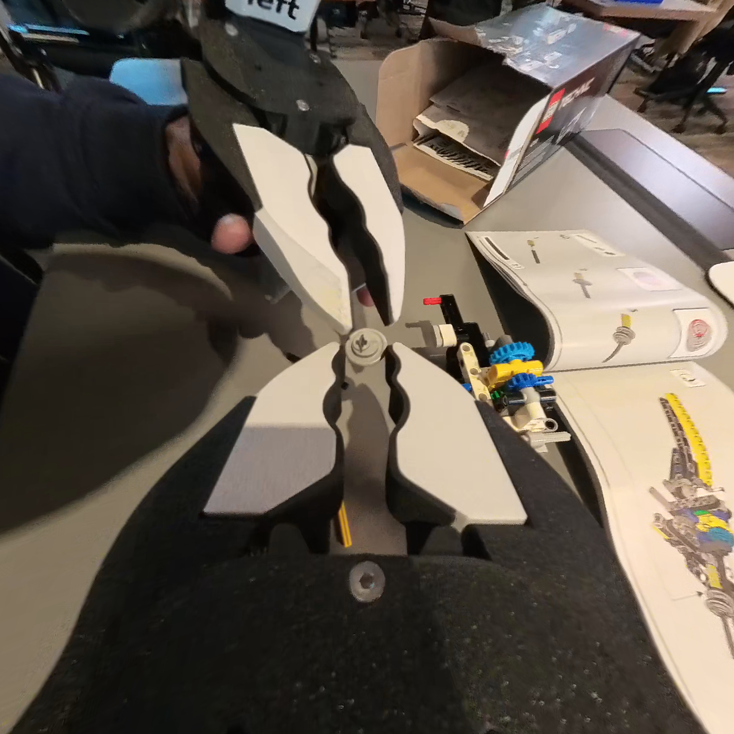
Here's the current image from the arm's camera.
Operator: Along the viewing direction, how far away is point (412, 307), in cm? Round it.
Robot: approx. 25 centimeters
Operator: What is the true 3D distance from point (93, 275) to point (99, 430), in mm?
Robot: approx. 134 millimeters
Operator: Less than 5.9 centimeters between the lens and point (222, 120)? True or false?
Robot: false
